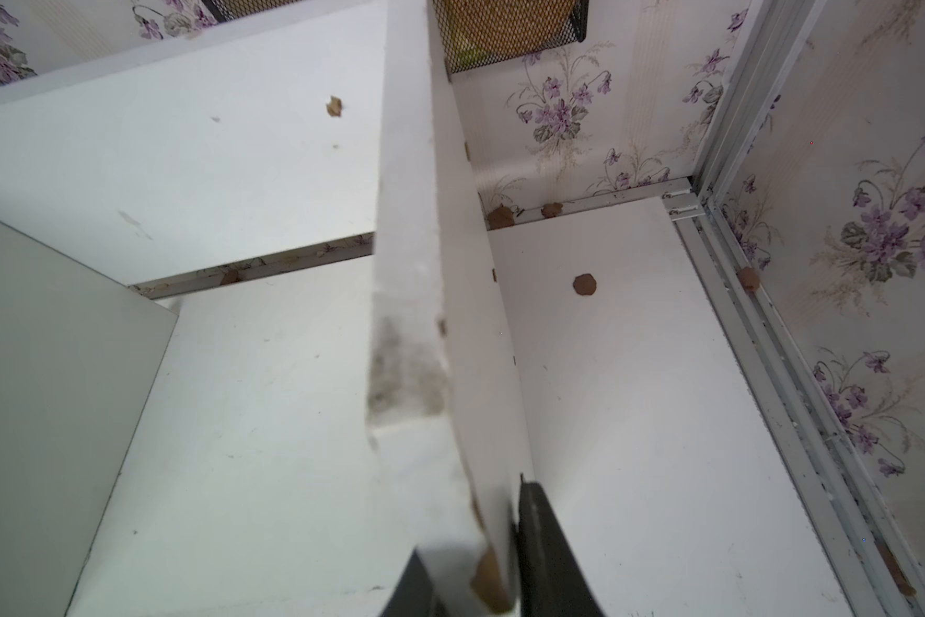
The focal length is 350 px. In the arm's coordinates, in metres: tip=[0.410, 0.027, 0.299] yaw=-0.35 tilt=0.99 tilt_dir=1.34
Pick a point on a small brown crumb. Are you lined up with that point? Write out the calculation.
Small brown crumb: at (584, 284)
Spot straight below the gripper: (485, 502)
Error right in the picture ≈ 0.077 m
Error up in the picture ≈ 0.242 m
Picture right, in the arm's axes = (cos(yaw), sin(yaw)) = (cos(-0.35), sin(-0.35)) = (0.939, -0.343)
Picture up, in the arm's axes = (-sin(yaw), cos(yaw)) = (0.343, 0.939)
Move = error right · picture right + error up · picture up = 0.077 · (0.939, -0.343) + 0.242 · (0.343, 0.939) = (0.155, 0.201) m
New position = tip + move = (0.410, 0.027) + (0.155, 0.201) = (0.565, 0.228) m
Distance to move = √(0.155² + 0.201²) = 0.254 m
Lined up (within 0.02 m)? 0.254 ≥ 0.02, so no
